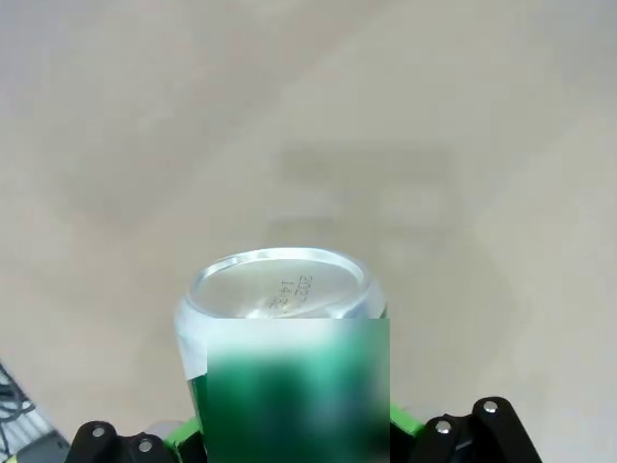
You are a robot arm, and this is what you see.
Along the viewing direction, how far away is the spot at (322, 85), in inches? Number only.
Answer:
7.3
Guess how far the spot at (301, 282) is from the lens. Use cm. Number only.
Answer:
10.6
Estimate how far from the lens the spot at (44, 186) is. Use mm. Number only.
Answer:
200
